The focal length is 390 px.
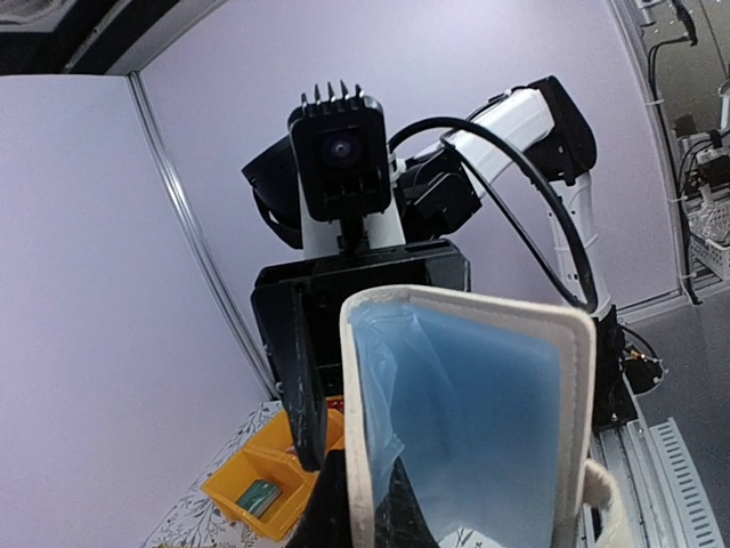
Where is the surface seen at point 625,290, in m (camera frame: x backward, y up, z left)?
(-0.658, -0.044, -0.531)

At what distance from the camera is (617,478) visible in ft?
1.165

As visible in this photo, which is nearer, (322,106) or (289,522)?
(322,106)

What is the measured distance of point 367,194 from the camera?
0.501 ft

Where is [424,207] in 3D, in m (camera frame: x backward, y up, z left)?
(-0.255, 0.041, -0.042)

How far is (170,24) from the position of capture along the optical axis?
2.096 metres

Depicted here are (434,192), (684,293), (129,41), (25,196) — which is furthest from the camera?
(129,41)

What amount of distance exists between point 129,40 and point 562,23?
2.849 meters

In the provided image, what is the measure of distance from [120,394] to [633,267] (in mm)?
1031

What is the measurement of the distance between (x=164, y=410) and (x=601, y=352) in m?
0.803

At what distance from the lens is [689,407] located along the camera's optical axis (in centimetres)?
38.2

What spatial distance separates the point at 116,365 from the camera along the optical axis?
0.636m

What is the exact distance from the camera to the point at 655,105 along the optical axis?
50.7 cm

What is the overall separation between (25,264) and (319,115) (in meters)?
0.696

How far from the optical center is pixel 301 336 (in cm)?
14.5

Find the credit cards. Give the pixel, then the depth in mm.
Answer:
(479, 421), 108 mm

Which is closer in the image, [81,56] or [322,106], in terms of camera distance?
[322,106]

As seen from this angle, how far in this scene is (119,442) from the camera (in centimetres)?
58.3
